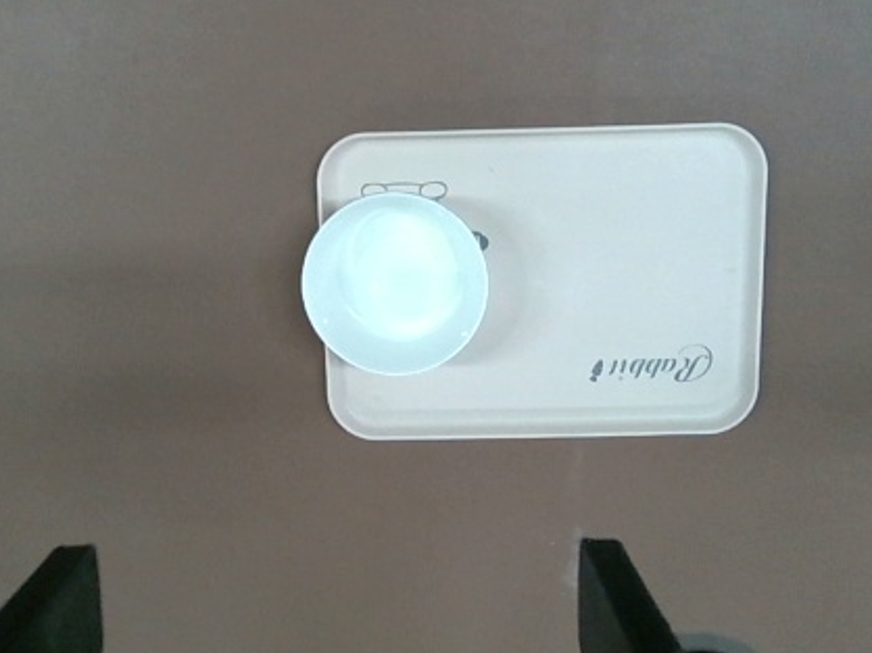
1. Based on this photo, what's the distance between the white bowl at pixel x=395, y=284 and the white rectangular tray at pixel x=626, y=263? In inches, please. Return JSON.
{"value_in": 6.4}
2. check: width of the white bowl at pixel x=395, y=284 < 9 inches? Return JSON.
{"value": true}
